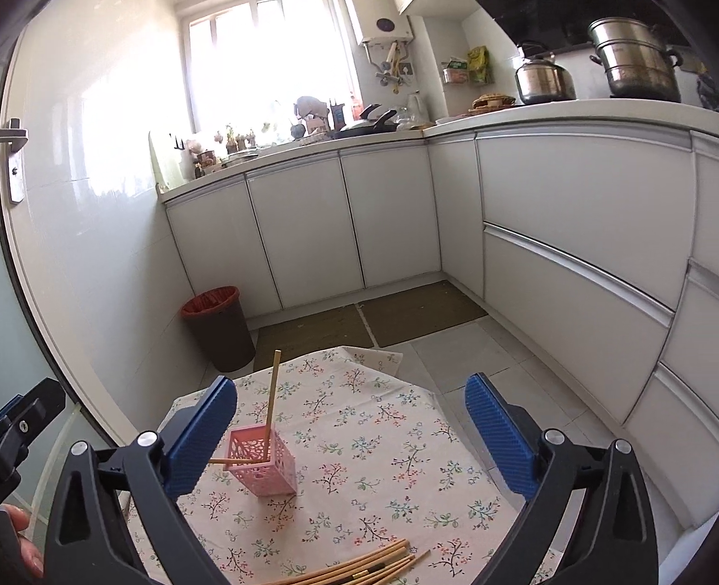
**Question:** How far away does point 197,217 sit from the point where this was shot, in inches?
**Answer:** 42.0 in

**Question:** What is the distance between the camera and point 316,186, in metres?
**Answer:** 1.135 m

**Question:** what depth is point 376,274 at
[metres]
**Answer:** 1.367 m

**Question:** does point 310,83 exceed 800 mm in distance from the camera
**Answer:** Yep

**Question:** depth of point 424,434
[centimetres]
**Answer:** 41.7 cm

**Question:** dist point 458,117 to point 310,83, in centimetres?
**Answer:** 97.9 cm

